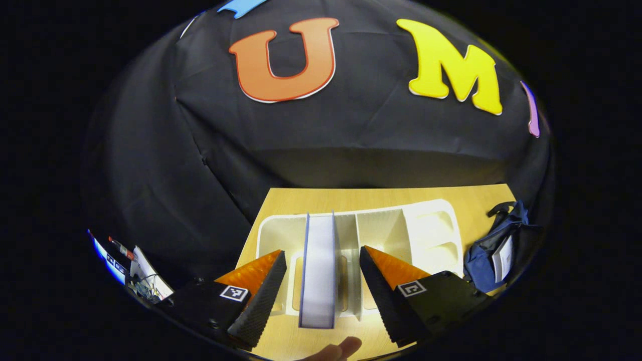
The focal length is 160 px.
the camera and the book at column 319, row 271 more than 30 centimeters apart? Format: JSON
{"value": false}
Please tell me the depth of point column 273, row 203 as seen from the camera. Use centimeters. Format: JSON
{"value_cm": 52.1}
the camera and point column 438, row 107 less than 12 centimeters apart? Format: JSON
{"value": false}
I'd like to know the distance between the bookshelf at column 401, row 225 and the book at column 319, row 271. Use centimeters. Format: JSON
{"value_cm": 18.2}
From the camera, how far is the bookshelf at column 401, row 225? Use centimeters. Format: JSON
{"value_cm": 24.1}
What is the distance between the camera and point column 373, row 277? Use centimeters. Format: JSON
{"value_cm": 10.1}
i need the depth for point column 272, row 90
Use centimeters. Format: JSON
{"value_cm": 32.9}
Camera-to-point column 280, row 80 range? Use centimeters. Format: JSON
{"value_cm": 31.0}
